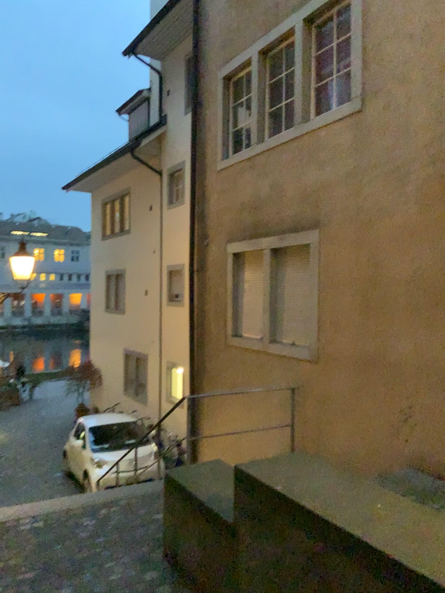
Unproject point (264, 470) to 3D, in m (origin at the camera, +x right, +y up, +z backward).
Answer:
(0.24, -1.00, -2.74)

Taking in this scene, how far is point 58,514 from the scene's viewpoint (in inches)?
172

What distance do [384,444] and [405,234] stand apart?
205 cm

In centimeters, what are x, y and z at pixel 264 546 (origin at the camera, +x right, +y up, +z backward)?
(23, -136, -260)

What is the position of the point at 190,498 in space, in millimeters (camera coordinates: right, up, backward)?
(-217, -1437, -3400)

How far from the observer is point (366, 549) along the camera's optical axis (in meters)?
2.01

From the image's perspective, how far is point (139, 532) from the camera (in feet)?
13.2

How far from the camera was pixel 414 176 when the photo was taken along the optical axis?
452cm

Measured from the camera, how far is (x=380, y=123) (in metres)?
4.88

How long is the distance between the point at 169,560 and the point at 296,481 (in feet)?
5.26

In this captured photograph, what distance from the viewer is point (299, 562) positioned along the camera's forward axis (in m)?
2.35

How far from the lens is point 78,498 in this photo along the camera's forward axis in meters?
4.80

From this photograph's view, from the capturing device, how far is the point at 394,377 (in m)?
4.72

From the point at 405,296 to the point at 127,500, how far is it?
3263 millimetres

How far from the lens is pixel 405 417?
4582 millimetres
